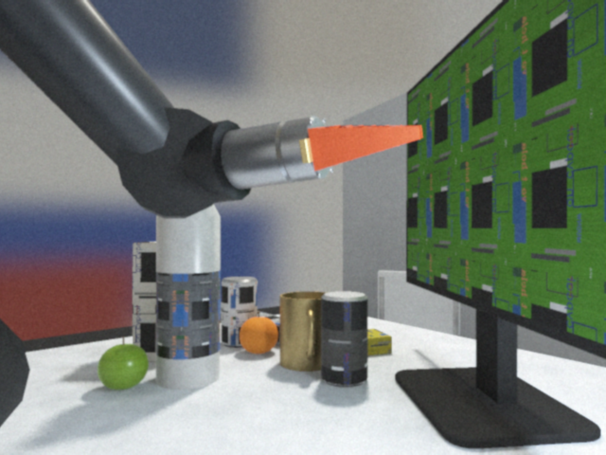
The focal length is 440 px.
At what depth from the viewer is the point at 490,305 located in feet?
1.690

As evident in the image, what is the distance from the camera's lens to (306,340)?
2.199 ft

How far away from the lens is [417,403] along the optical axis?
530mm

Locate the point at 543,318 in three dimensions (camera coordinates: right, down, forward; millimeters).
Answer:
(228, 86, 414)

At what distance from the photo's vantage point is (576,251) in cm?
36.8

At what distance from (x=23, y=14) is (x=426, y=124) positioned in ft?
1.872

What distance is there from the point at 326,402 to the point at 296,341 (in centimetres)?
13.5

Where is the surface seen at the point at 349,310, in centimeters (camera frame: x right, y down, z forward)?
(6.4, 11.2, 59.8)

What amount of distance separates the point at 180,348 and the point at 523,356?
1.821 feet

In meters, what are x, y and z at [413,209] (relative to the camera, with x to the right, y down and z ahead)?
(0.198, -0.033, 0.789)

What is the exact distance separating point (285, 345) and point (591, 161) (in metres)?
0.485

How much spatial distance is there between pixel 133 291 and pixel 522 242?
57.4cm

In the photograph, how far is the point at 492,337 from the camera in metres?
0.527

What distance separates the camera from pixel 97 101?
36.0cm

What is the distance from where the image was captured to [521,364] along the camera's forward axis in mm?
695

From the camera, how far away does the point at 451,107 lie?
2.054ft

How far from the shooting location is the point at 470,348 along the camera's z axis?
79.1cm

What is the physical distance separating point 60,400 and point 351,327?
0.379m
